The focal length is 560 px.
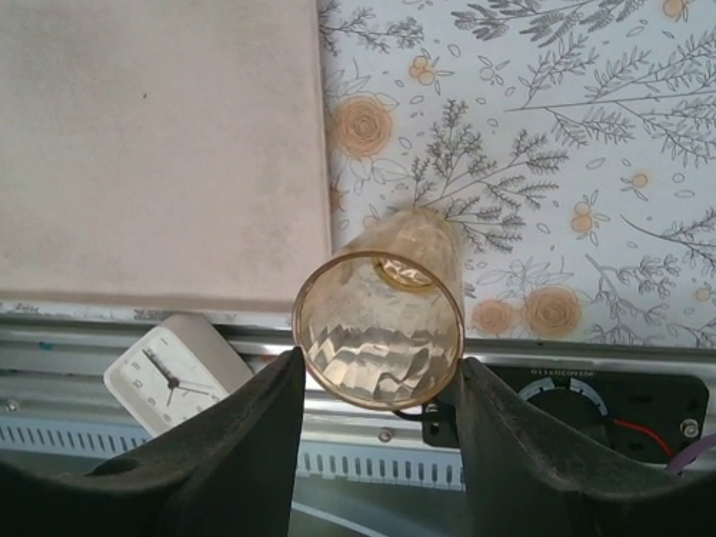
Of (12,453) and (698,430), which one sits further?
(12,453)

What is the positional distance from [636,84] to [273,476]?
0.322 m

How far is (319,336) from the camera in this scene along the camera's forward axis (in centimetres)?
27.9

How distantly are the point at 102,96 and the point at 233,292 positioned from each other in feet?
0.537

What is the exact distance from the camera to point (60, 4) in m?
0.388

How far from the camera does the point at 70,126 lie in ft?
1.367

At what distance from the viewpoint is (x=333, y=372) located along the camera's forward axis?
0.920ft

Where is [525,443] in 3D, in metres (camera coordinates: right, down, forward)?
(0.026, 0.027, 0.084)

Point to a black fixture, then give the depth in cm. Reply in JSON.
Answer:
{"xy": [576, 410], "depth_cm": 36.0}

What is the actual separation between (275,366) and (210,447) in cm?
4.8

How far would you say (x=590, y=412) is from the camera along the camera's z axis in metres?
0.363

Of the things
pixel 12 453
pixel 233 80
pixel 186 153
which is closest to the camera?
pixel 233 80

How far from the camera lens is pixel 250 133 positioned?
38.7 cm

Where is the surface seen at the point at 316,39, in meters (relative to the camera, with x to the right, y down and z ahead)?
(-0.025, -0.142, 0.356)

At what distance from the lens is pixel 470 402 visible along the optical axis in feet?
0.385

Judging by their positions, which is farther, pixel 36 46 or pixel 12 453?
pixel 12 453

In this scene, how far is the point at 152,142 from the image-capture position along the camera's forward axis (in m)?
0.406

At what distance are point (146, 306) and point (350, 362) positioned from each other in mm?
235
